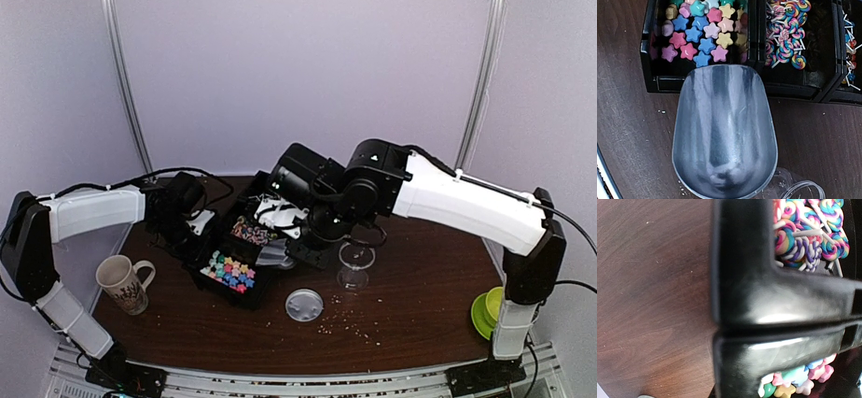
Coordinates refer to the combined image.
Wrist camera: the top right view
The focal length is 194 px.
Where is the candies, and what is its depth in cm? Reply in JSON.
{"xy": [693, 32], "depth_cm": 24.3}
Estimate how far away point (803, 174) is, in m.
0.350
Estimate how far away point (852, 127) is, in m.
0.387
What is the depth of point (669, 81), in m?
0.223
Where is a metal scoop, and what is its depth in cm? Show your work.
Location: (725, 131)
Edges: (672, 154), (777, 154)
Apparent size = 777 − 672 = 105 px
Real size ≈ 5.6 cm
Distance from the camera = focal length × real size ÷ apparent size = 194 × 5.6 ÷ 105 = 10.3 cm
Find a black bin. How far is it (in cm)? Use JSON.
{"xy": [660, 80], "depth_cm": 22.0}
